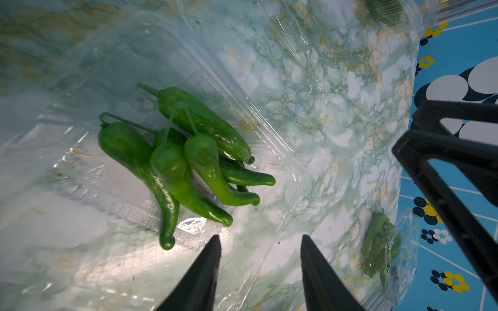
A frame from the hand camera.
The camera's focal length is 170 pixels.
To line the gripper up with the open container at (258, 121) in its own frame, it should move 0.002m right and 0.023m up.
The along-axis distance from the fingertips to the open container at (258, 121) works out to 0.128m.
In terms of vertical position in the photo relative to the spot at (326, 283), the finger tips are further up.
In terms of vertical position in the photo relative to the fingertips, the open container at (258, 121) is further up.
